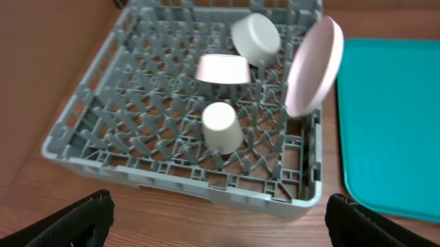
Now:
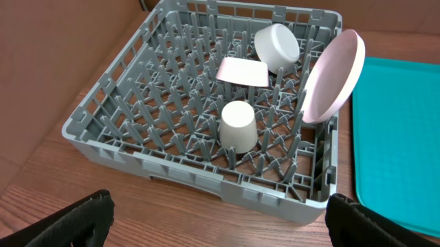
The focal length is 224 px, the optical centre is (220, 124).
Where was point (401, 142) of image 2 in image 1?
[388, 126]
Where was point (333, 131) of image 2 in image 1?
[317, 125]
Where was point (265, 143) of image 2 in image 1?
[250, 141]
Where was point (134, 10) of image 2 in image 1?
[108, 10]
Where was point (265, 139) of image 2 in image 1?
[250, 138]
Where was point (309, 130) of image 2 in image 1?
[295, 122]
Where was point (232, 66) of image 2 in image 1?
[210, 65]
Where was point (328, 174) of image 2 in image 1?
[314, 170]
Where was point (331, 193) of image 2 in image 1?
[317, 190]
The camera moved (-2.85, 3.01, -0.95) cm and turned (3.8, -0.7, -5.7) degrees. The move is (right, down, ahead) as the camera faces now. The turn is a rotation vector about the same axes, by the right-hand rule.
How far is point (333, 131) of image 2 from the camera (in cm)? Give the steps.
In image 1: (317, 125)
Lens distortion: small
Without the rotation = (317, 125) rotated by (-3.8, 0.7, 5.7) degrees = (319, 150)
Disparity in y = 150 - 131 = 19 px
Pixels from centre = 150 - 124 = 26 px
Depth = (focal length × move down - pixels from centre × move ahead) / disparity = (224 × 3.01 - 26 × (-0.95)) / 19 = (674.24 - (-24.7)) / 19 = 698.94 / 19 = 36.8 cm
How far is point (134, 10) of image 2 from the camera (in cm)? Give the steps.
In image 1: (108, 10)
Lens distortion: small
Without the rotation = (108, 10) rotated by (-3.8, 0.7, 5.7) degrees = (126, 19)
Disparity in y = 19 - 10 = 9 px, too small to triangulate
Depth by eye ≈ 76.8 cm
